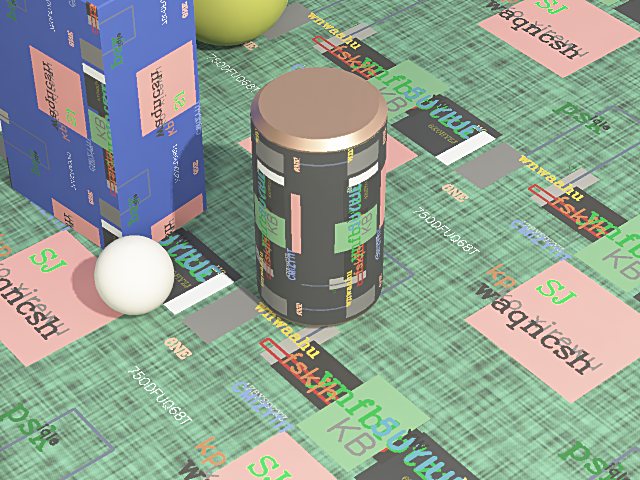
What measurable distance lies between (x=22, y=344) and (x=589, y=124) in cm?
36.1

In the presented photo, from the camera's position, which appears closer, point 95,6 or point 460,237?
point 95,6

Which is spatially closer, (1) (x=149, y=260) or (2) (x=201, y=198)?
(1) (x=149, y=260)

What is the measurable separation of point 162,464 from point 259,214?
133 millimetres

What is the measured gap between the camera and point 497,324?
853mm

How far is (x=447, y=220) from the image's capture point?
915 mm

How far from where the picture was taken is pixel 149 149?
0.86 m

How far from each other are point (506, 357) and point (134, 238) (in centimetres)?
19.8

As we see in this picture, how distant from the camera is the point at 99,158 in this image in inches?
33.47

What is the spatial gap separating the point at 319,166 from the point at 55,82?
0.16 m

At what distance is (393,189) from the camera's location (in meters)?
0.94

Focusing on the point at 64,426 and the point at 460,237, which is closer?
the point at 64,426

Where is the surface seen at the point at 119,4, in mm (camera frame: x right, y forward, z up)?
(-96, 791, 112)

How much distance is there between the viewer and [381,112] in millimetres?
790

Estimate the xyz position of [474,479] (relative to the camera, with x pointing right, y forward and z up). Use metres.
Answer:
(0.072, 0.776, -0.112)

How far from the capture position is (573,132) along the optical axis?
3.195 feet

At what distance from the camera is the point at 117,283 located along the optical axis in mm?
833
